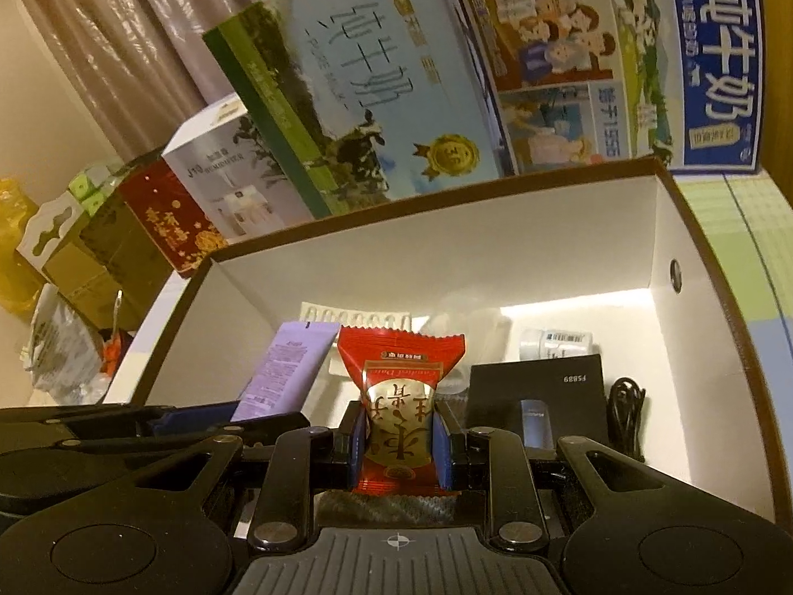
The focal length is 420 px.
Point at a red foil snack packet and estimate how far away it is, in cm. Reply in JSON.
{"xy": [397, 370], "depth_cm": 14.2}
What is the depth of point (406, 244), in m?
0.28
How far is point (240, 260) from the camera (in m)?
0.32
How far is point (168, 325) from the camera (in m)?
0.27
